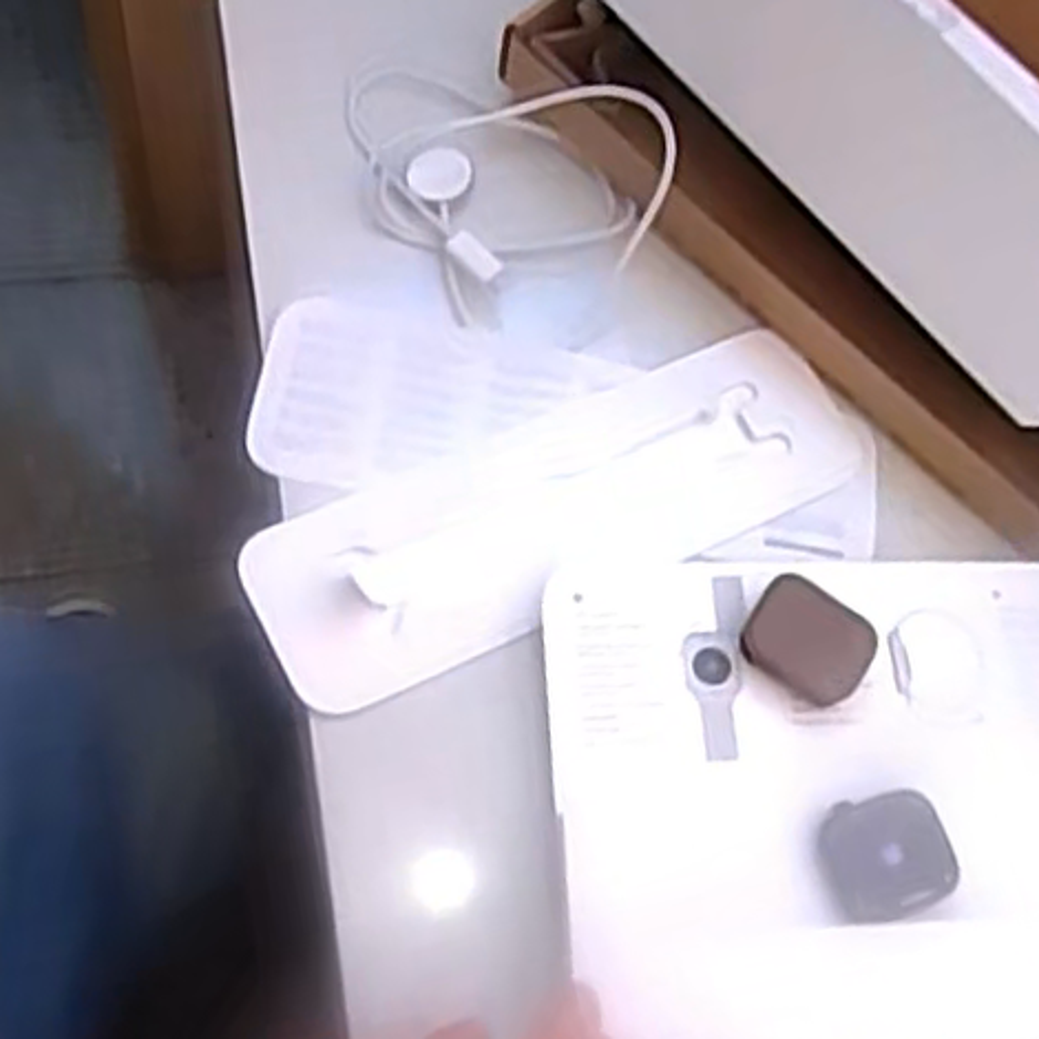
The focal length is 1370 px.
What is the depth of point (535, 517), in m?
0.495
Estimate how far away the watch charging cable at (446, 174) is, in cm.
52.9
